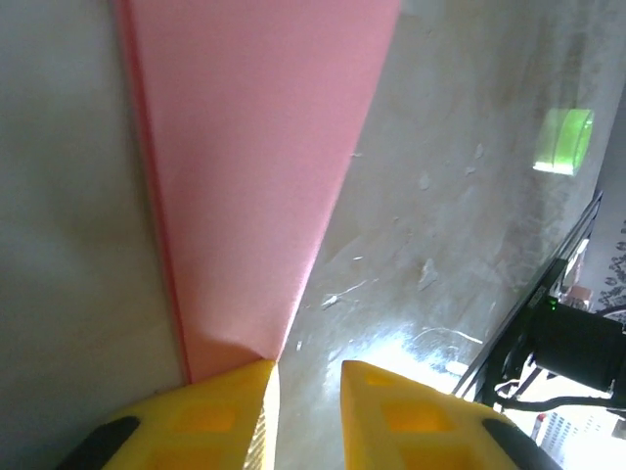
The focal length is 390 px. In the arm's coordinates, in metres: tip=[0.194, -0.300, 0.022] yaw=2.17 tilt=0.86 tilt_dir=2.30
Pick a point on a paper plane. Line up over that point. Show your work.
Paper plane: at (249, 157)
Where the gripper would land: (281, 361)
Offset right in the picture: about -0.009 m
Offset up in the picture: about 0.053 m
Picture right, in the arm's axes = (cos(yaw), sin(yaw)) = (cos(2.17), sin(2.17)) = (-0.564, 0.826)
Picture up, in the arm's axes = (-sin(yaw), cos(yaw)) = (-0.826, -0.564)
Move = offset right * picture right + offset up * picture up = -0.009 * (-0.564, 0.826) + 0.053 * (-0.826, -0.564) = (-0.039, -0.037) m
Target = tip + move = (0.194, -0.300) + (-0.039, -0.037) = (0.155, -0.337) m
Length of the move = sqrt((-0.039)^2 + (-0.037)^2) = 0.054 m
Lined up before the move (within 0.02 m)? 0.054 >= 0.02, so no
